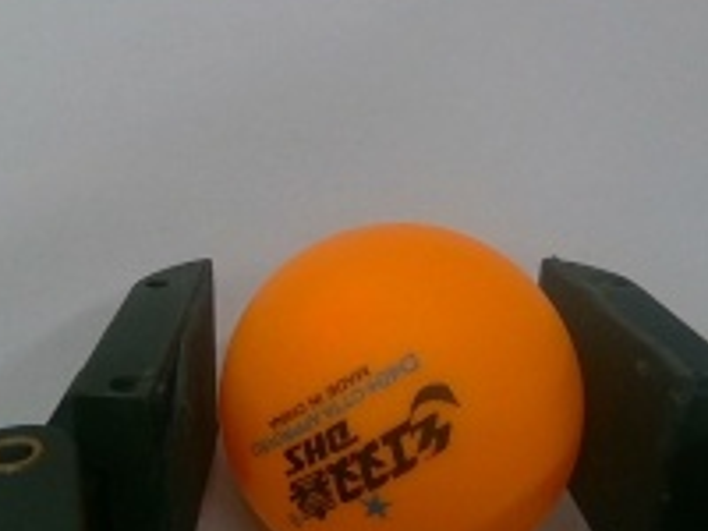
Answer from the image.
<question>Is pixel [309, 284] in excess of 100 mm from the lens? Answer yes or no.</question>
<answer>No.</answer>
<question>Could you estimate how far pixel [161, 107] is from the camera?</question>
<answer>137 mm.</answer>
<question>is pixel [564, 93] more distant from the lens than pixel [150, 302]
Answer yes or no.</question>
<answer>Yes.</answer>
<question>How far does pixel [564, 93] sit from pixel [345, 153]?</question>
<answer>42 mm.</answer>
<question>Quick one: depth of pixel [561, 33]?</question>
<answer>152 mm.</answer>
